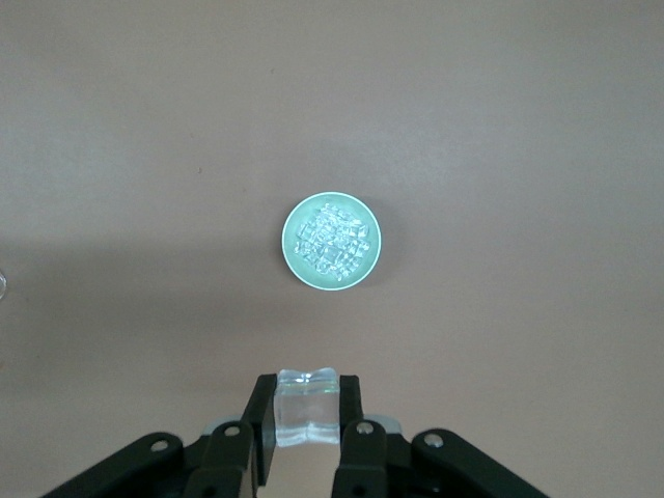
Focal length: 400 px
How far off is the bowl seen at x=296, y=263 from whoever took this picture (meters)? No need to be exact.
0.57 meters
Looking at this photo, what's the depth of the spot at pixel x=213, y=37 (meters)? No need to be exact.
0.56 meters
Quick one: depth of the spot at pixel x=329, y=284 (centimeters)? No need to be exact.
57 centimeters
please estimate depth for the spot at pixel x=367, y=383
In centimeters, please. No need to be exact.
62 centimeters
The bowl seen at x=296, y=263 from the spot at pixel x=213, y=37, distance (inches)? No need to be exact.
13 inches
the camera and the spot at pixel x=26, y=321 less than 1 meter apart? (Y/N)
Y
